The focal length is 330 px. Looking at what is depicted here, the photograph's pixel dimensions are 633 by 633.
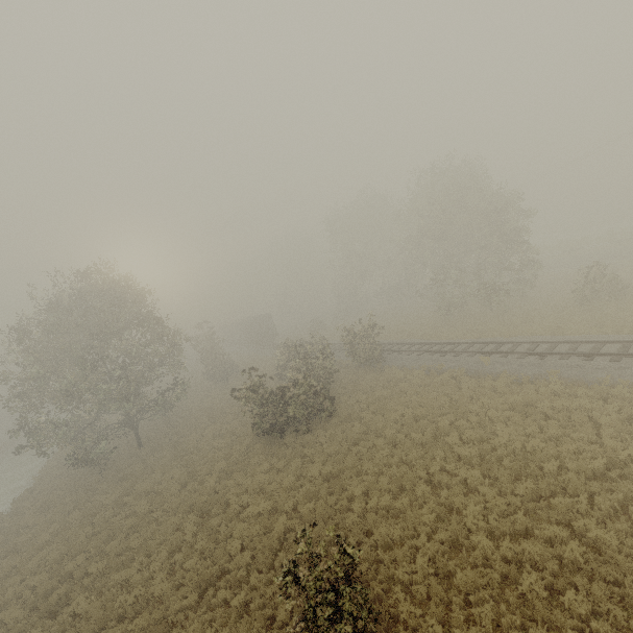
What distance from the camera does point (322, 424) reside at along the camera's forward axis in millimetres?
20024

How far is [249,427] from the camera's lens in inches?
924

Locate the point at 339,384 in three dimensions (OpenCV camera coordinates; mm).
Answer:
(1762, 5193, 25418)

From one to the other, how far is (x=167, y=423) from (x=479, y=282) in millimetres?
30935

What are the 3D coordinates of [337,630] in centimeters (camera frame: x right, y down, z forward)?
(45, 667, 705)

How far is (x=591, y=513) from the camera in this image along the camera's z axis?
9141 millimetres

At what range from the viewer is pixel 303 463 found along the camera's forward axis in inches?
656

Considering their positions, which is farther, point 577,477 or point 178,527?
point 178,527

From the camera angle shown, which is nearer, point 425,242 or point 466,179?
point 466,179

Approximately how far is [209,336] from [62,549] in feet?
79.4

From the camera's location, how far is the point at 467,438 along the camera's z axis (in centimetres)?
1438

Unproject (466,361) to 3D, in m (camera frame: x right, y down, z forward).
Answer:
(9.54, 2.86, 21.04)

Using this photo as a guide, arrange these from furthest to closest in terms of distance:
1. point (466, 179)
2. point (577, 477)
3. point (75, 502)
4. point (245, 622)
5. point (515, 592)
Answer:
point (466, 179) > point (75, 502) > point (577, 477) > point (245, 622) > point (515, 592)

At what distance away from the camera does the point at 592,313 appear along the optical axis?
22.2 meters

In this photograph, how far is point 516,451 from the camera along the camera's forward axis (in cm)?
1236

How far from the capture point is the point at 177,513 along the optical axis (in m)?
16.0

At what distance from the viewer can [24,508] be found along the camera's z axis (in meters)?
23.1

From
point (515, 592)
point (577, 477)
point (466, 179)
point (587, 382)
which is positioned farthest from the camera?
point (466, 179)

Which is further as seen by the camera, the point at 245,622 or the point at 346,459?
the point at 346,459

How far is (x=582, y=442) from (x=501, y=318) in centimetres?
1776

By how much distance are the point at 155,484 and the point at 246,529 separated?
9433mm
